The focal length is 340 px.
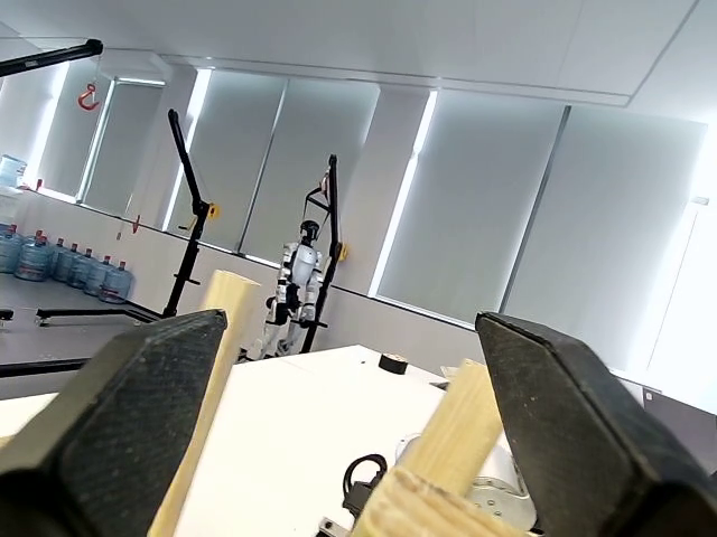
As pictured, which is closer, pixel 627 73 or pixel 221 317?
pixel 221 317

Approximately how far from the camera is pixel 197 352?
0.090 m

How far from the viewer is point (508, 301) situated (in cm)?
247.6

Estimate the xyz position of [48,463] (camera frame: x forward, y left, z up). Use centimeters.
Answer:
(6.2, 5.7, -3.2)

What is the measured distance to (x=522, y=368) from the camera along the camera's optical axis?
0.082 m

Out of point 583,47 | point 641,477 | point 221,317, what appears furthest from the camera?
point 583,47

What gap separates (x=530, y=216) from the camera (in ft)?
8.044

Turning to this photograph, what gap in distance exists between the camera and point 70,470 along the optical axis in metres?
0.065

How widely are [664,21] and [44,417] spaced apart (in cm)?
263.6

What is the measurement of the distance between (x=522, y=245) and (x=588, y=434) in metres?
2.676

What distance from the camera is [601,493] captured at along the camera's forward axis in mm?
71

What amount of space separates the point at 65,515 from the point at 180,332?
0.135 feet

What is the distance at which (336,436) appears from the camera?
558mm

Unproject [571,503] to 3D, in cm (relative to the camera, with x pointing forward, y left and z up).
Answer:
(7.6, -4.8, -4.7)

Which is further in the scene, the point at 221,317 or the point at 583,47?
the point at 583,47

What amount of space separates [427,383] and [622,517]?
1060 mm

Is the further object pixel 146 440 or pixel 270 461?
pixel 270 461

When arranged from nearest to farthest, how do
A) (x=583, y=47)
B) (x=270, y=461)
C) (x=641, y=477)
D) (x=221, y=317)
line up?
(x=641, y=477), (x=221, y=317), (x=270, y=461), (x=583, y=47)

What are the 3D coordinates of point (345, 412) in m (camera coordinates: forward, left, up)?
(0.666, 0.025, -0.234)

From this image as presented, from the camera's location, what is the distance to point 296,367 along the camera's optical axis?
2.707 ft

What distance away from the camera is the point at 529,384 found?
0.079 meters

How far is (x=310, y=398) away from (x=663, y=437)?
25.70 inches
